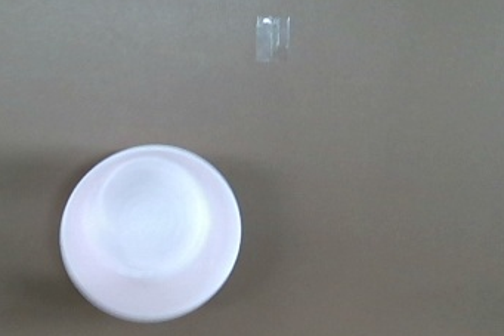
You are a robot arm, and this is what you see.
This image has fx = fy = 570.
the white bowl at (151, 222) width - 4.9 in
